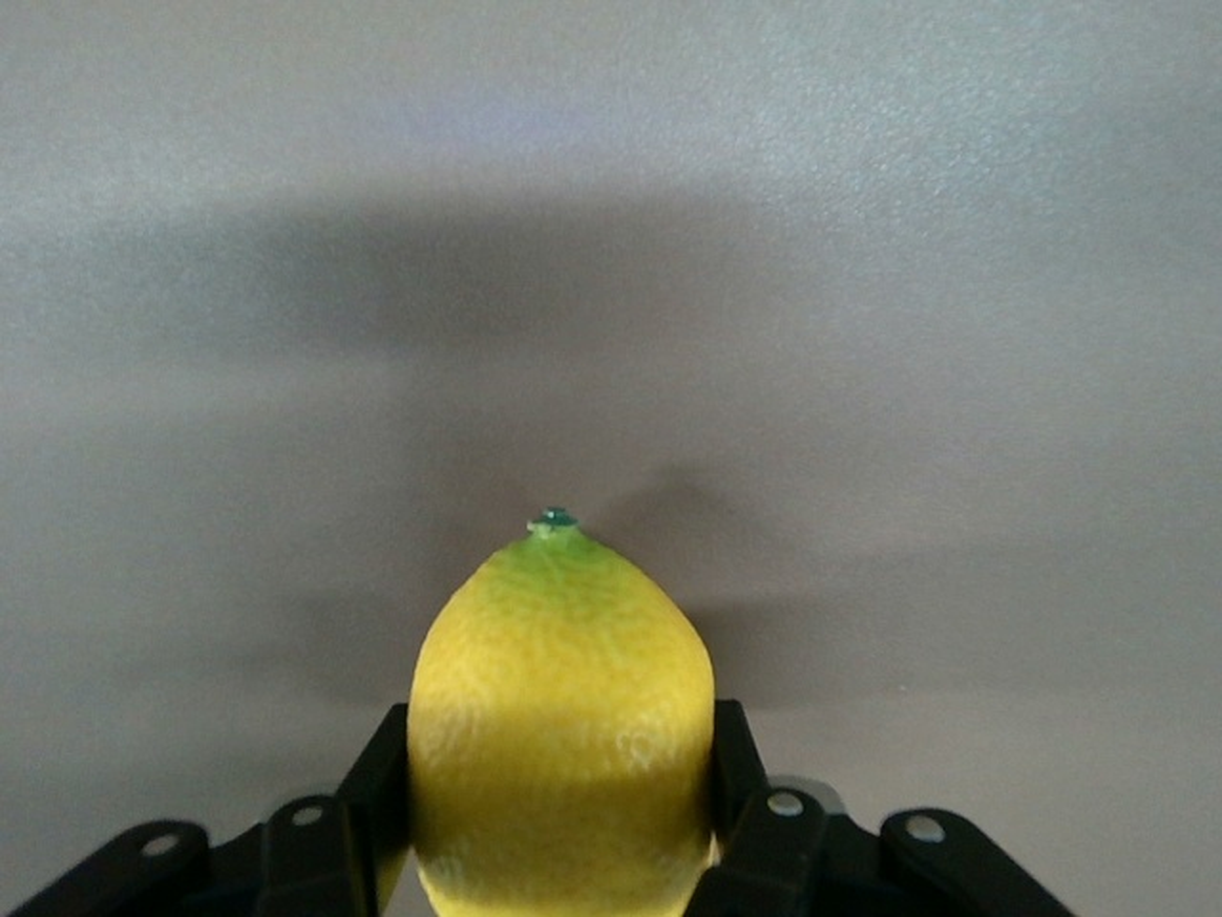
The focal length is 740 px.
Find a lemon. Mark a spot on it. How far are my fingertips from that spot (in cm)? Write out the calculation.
Where the fingertips would meet: pixel (567, 730), depth ≈ 16.4 cm
Lemon: pixel (562, 705), depth ≈ 12.6 cm
Forward = object depth - fingertip depth = 12.6 - 16.4 = -3.8 cm
Right of the fingertips ≈ 0.2 cm
Down from the fingertips ≈ -1.8 cm
Distance = √(forward² + right² + down²) = √((-3.8)² + 0.2² + (-1.8)²) = 4.2 cm
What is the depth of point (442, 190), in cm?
14.9
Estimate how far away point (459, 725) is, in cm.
12.8
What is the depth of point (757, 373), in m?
0.158
